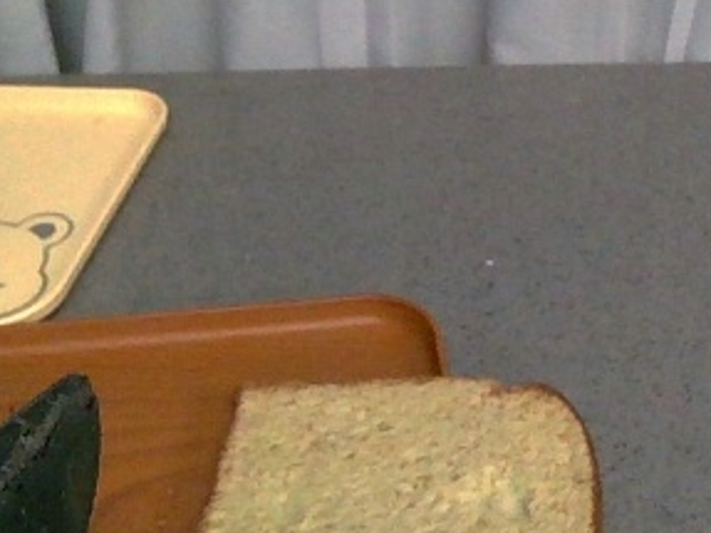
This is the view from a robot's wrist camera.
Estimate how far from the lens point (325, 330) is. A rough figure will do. 47cm
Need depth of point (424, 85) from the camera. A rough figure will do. 66cm
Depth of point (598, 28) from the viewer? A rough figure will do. 64cm
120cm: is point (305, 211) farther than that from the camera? No
